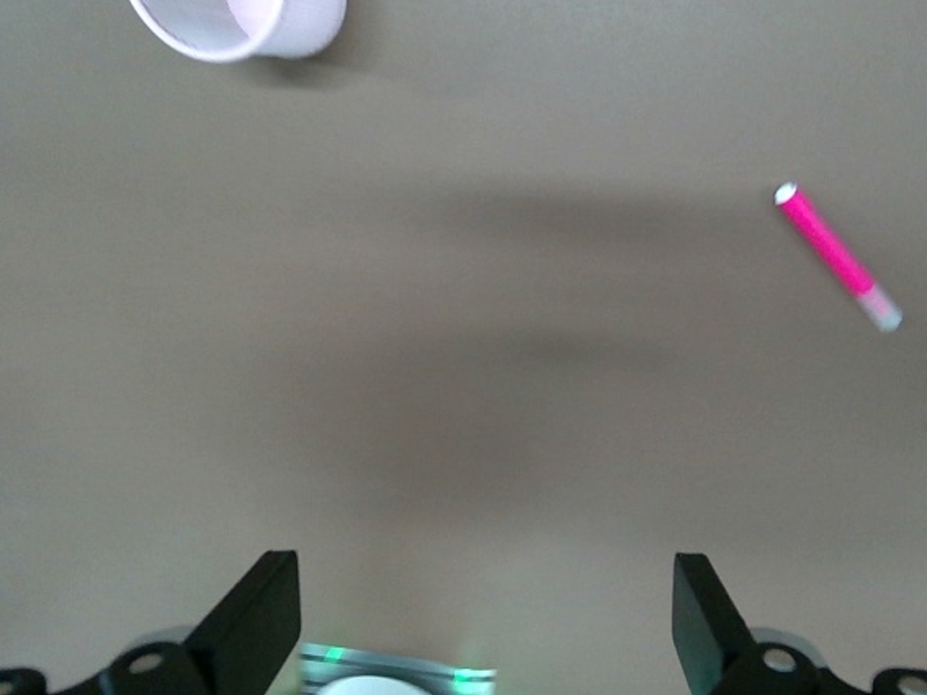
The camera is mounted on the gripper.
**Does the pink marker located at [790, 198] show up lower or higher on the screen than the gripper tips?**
higher

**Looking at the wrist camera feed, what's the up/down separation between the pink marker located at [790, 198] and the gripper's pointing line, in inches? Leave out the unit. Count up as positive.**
4.9

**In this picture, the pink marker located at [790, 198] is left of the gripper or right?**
right

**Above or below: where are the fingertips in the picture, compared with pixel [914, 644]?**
above

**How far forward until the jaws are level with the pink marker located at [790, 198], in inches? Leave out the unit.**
10.7

